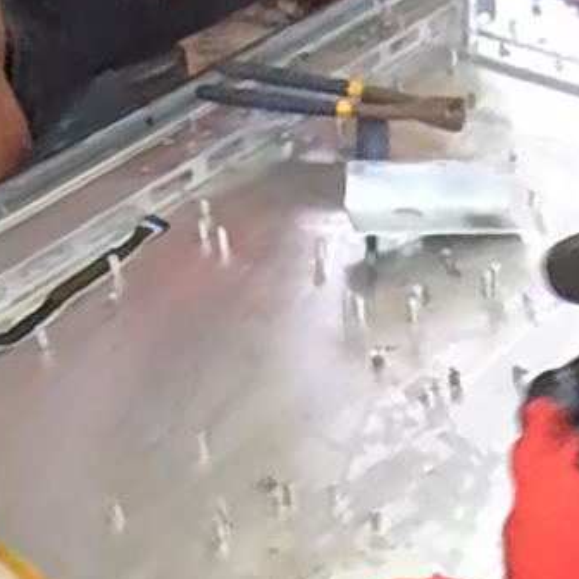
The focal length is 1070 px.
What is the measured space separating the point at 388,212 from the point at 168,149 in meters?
0.217

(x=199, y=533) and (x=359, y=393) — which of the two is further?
(x=359, y=393)

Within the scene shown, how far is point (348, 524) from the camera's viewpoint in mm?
574

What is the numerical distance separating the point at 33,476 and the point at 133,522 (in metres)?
0.077

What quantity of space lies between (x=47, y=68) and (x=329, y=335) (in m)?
0.574

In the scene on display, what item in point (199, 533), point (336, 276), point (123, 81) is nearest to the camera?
point (199, 533)

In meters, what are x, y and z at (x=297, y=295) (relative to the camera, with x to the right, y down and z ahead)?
(0.005, 0.004, 0.736)

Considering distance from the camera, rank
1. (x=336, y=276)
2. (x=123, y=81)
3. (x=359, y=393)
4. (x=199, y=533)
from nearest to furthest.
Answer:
(x=199, y=533), (x=359, y=393), (x=336, y=276), (x=123, y=81)

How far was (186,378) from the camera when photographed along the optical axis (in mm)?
677

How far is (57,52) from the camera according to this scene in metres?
1.123

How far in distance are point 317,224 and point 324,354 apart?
14.1cm

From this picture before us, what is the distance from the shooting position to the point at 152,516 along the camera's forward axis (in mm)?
593

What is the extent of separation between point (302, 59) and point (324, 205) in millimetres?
238

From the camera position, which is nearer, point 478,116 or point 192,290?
point 192,290

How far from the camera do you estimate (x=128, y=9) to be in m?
1.144

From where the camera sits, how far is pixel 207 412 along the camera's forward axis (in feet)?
2.147

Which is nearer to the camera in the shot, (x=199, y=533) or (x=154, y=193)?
(x=199, y=533)

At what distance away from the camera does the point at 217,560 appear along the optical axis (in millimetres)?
561

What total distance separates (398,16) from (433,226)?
0.389 m

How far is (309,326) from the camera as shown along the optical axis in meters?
0.707

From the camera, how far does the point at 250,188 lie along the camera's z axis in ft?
2.775

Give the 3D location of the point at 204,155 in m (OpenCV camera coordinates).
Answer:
(-0.068, -0.106, 0.847)

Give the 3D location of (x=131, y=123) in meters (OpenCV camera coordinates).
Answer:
(-0.133, -0.140, 0.893)
